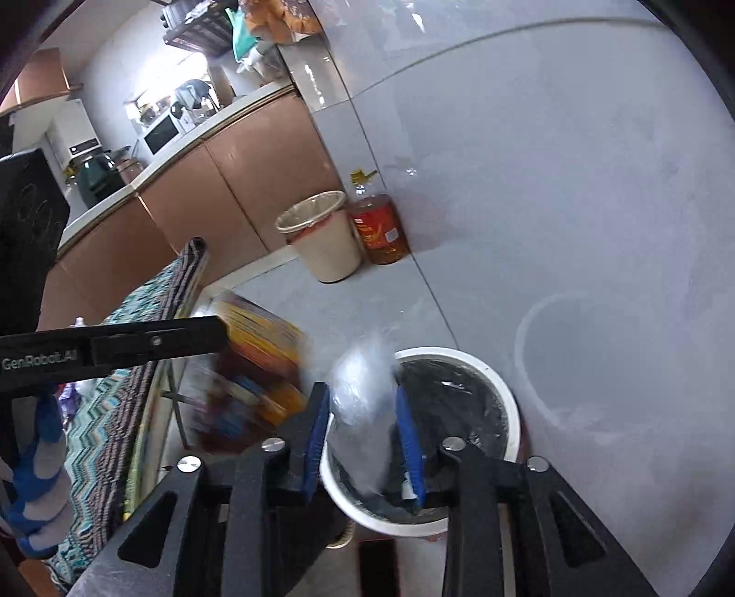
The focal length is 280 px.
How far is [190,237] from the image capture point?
116.9cm

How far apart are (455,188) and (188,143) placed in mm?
1214

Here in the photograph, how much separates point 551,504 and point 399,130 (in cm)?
46.5

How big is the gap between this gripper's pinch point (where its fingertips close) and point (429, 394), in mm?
334

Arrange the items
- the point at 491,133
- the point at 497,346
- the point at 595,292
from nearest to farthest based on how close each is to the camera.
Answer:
the point at 595,292 < the point at 491,133 < the point at 497,346

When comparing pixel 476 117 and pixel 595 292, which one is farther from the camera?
pixel 476 117

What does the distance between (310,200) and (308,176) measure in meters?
0.131

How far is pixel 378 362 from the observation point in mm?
125

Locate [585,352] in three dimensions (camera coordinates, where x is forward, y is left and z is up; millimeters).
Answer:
(132, -134, -20)

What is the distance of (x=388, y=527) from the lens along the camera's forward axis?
24.3 centimetres

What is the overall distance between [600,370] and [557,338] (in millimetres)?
50

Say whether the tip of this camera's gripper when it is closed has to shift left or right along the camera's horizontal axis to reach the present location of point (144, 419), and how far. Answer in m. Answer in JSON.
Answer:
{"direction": "left", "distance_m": 0.210}

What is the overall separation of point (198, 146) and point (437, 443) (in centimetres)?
133.9

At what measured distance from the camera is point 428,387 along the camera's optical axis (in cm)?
42.9

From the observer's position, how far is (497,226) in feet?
0.669

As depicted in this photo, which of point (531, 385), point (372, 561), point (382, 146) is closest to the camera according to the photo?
point (531, 385)

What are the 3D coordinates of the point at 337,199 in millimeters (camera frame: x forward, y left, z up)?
(990, 96, 450)

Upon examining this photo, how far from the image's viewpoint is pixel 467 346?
0.564 meters

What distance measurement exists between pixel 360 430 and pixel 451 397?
1.104 feet

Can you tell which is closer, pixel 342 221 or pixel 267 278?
pixel 342 221

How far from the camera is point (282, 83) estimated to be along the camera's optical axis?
775 mm

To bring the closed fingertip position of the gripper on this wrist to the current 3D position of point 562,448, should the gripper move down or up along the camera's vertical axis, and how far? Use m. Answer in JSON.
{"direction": "down", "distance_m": 0.081}

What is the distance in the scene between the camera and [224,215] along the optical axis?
1.135 m

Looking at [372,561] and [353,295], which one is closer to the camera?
[372,561]

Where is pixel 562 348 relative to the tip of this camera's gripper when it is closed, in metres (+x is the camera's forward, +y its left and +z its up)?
(0.034, -0.139, 0.016)

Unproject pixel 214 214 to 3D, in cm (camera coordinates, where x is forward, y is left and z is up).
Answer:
(112.1, 68.9, 49.1)

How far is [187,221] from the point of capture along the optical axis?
43.82 inches
